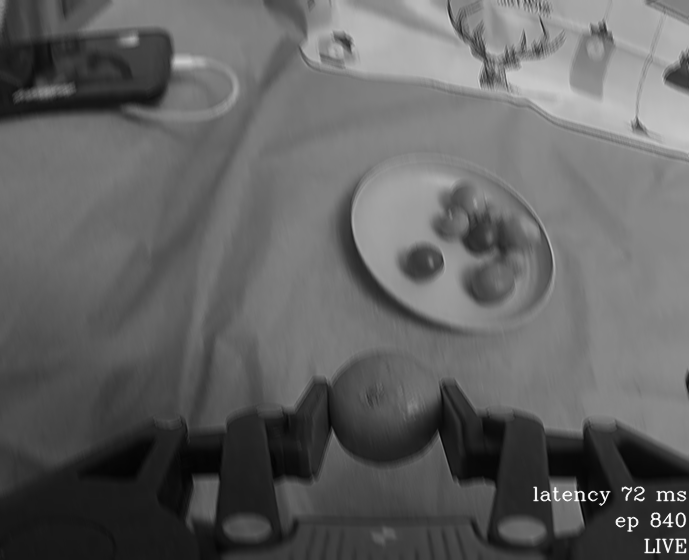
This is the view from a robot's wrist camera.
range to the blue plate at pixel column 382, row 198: 43.1 centimetres
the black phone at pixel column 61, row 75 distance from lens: 23.7 centimetres
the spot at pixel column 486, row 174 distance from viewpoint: 45.6 centimetres
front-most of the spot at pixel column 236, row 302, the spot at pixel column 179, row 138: the spot at pixel column 179, row 138
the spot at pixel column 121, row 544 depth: 5.4 centimetres
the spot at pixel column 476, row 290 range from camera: 38.8 centimetres
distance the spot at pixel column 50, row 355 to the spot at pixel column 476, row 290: 32.2 centimetres
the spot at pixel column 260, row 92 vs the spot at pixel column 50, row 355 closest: the spot at pixel column 50, row 355
